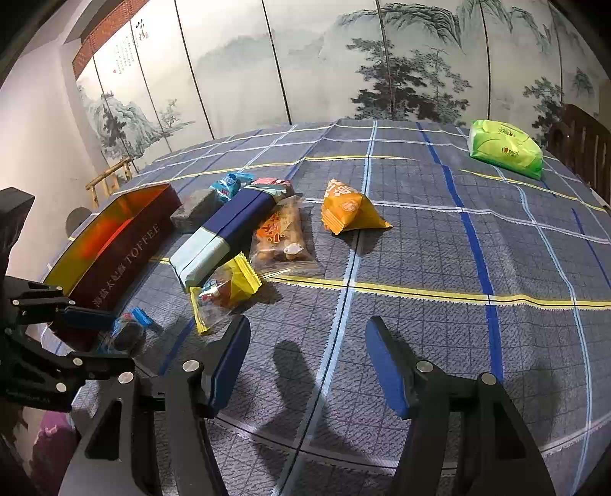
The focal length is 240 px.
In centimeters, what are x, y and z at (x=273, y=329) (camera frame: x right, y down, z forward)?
(-2.1, 4.5, 14.6)

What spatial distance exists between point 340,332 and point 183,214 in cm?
21.1

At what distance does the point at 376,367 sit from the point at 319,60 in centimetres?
112.3

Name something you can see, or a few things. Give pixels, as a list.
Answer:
- green tissue pack (503, 148)

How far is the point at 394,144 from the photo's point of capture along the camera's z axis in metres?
0.35

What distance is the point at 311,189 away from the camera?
0.27 m

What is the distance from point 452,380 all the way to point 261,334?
0.11 metres

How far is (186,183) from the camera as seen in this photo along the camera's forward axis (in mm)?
383

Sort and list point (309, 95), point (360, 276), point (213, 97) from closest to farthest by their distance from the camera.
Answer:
point (360, 276)
point (309, 95)
point (213, 97)

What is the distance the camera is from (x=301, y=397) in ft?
0.37

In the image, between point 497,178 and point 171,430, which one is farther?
point 497,178

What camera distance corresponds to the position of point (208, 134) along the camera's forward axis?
1177 millimetres

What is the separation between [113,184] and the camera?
42.56 inches

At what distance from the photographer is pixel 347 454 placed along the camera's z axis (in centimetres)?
8.4

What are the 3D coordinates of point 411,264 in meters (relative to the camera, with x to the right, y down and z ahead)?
(0.078, 0.004, 0.163)

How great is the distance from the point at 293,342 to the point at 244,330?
41 millimetres

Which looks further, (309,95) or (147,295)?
(309,95)

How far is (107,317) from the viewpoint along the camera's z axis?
142mm
